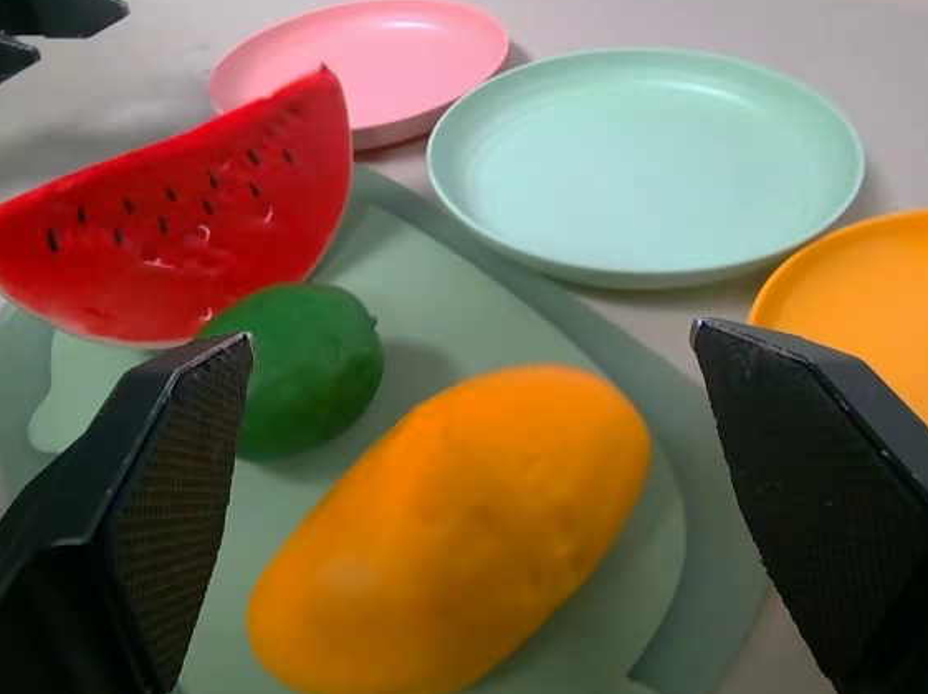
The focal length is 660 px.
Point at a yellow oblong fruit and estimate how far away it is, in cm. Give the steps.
Pixel: (460, 531)
Opposite edges: (366, 453), (538, 625)
Span in pixels = √((538 - 366)² + (625 - 453)²) = 243 px
Physical span ≈ 5.8 cm
Depth = focal length · physical span / span in pixels = 660 · 5.8 / 243 = 15.8 cm
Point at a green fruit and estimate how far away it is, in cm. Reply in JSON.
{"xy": [320, 361], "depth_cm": 20.0}
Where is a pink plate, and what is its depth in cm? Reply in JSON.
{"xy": [434, 68], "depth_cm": 42.7}
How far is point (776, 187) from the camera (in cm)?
28.3
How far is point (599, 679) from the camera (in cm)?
15.7
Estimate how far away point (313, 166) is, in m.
0.27
